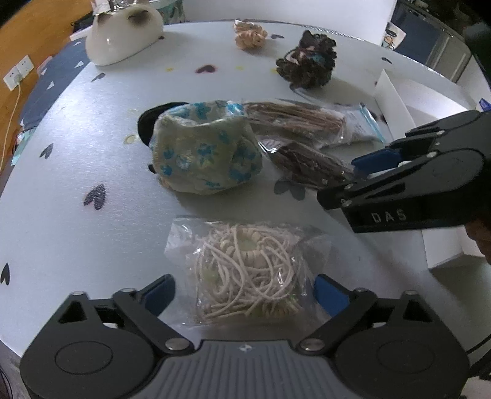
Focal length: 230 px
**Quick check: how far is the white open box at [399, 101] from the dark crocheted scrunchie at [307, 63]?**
12.4 centimetres

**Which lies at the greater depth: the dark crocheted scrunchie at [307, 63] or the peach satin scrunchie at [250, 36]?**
the peach satin scrunchie

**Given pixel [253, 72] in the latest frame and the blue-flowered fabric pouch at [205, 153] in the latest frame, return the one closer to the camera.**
the blue-flowered fabric pouch at [205, 153] in the latest frame

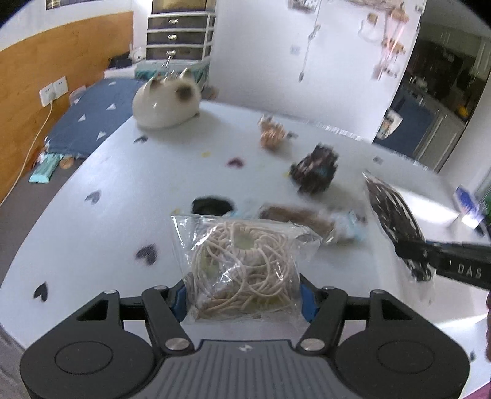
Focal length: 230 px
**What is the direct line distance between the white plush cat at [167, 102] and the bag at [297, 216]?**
36.7 centimetres

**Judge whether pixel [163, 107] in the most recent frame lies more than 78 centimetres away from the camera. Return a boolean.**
false

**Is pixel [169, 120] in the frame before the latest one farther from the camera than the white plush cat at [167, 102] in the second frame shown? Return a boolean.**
false

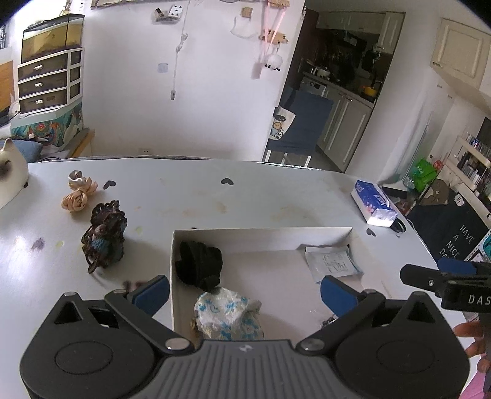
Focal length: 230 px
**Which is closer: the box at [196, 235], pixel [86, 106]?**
the box at [196, 235]

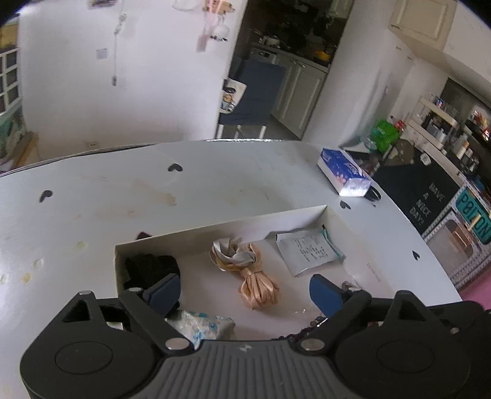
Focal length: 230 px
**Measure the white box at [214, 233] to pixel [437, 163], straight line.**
156.8 centimetres

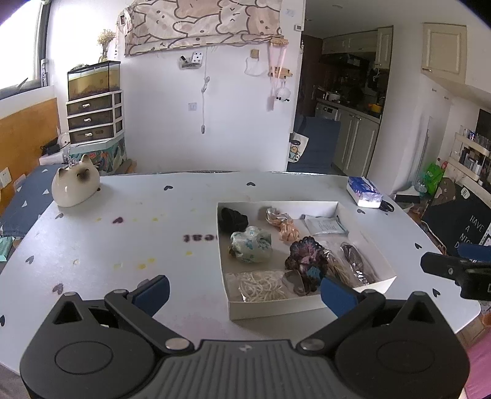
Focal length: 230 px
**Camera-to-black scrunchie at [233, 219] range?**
49.6 centimetres

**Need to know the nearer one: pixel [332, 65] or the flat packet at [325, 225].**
the flat packet at [325, 225]

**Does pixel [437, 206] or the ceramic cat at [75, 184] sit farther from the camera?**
pixel [437, 206]

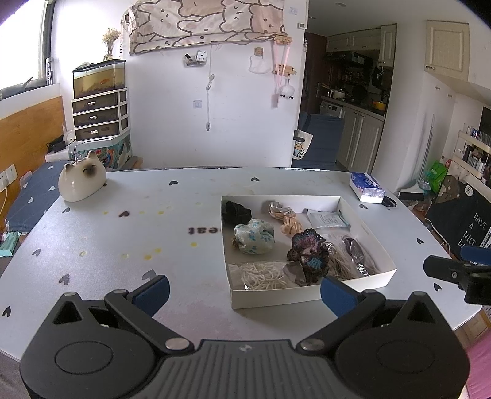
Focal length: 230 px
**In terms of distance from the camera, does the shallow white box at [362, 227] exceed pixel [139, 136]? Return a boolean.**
false

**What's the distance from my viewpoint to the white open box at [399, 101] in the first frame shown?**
20.2 centimetres

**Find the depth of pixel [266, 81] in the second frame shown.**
118.5 centimetres

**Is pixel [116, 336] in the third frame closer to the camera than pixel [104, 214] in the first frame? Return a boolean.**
true

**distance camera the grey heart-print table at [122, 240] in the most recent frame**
45.8 centimetres

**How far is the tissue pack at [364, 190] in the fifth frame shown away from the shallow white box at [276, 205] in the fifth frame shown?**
31.0 centimetres

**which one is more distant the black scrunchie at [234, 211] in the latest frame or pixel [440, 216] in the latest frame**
pixel [440, 216] in the latest frame

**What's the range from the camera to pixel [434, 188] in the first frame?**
6.4 centimetres

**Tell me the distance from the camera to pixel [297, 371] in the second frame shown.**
4.9 centimetres

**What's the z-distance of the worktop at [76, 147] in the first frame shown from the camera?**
22.5 centimetres

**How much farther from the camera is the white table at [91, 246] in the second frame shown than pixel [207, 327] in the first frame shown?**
12.3 centimetres

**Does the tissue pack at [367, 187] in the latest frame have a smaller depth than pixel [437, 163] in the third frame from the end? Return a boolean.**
true

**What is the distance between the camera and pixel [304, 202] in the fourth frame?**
43.0 centimetres

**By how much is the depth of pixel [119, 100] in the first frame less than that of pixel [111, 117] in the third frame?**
79.4 centimetres

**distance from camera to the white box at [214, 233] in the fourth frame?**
28.2 centimetres

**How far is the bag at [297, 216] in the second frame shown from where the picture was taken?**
33.3 centimetres

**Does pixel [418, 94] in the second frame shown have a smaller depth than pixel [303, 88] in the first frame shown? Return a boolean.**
false

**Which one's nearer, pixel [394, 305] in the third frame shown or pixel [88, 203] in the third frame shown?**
pixel [394, 305] in the third frame shown

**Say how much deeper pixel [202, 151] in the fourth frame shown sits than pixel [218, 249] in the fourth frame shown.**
20.6 centimetres

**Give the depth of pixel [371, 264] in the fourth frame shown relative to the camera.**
29.6 centimetres

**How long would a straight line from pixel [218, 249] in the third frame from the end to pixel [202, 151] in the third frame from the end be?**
28.2 centimetres

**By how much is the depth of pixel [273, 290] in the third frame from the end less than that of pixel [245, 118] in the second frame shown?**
30.7 centimetres

